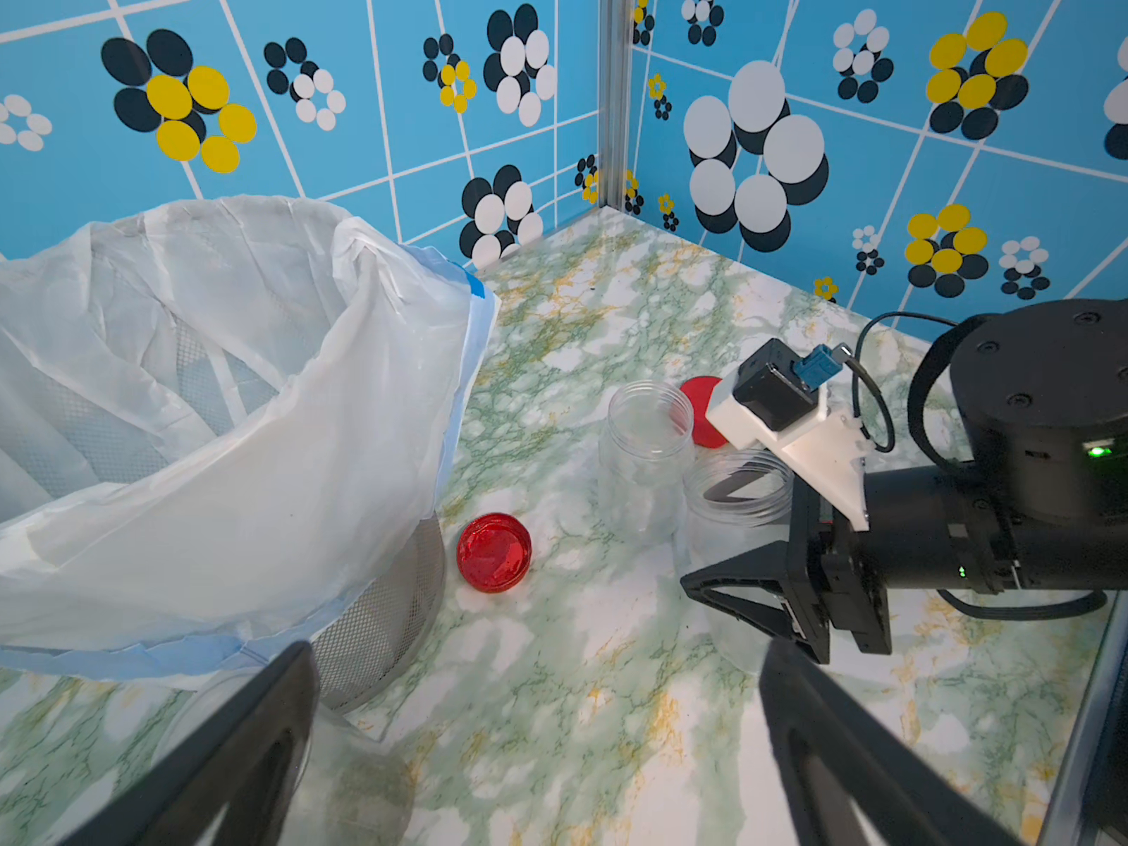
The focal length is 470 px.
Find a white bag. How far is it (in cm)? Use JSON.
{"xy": [142, 450], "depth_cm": 32.6}
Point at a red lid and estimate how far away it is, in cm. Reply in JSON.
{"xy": [494, 541], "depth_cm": 42.2}
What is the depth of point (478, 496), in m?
0.462
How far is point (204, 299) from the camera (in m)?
0.326
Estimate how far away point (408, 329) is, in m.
0.251
